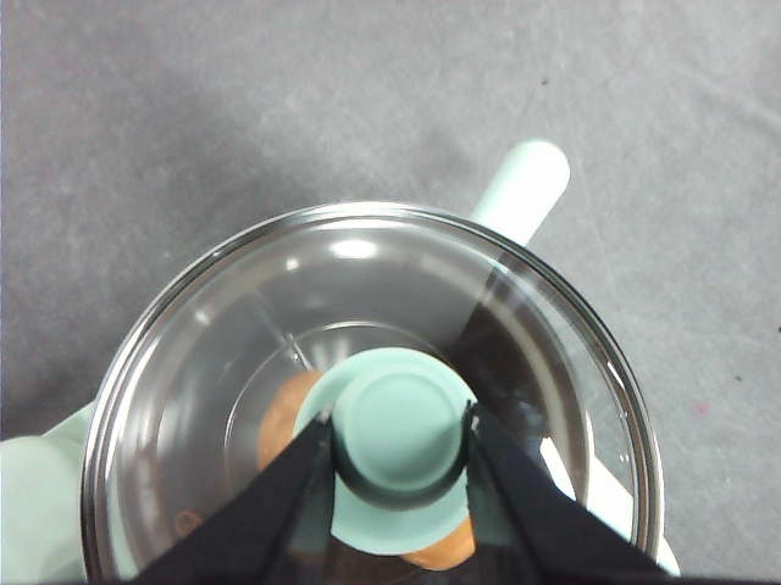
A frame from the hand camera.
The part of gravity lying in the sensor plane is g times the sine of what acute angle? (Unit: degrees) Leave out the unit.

20

